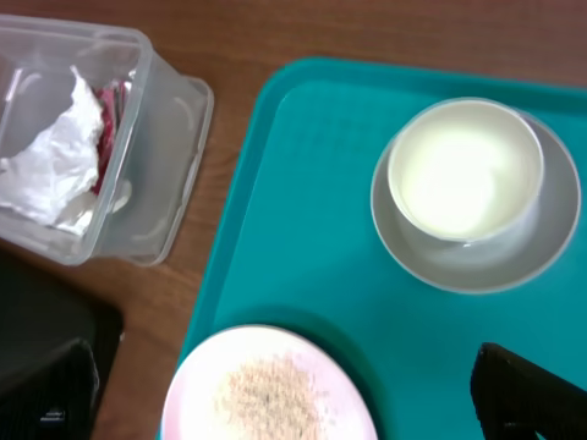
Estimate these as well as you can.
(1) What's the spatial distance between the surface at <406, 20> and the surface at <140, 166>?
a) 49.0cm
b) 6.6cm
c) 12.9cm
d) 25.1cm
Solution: d
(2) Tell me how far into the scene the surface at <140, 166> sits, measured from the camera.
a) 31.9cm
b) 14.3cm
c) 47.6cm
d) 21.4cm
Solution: a
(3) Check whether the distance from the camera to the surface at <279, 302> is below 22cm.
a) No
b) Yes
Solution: a
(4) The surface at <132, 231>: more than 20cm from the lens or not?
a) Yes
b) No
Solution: a
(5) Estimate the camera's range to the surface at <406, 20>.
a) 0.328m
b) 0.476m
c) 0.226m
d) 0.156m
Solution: a
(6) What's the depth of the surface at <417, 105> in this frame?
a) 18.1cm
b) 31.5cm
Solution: b
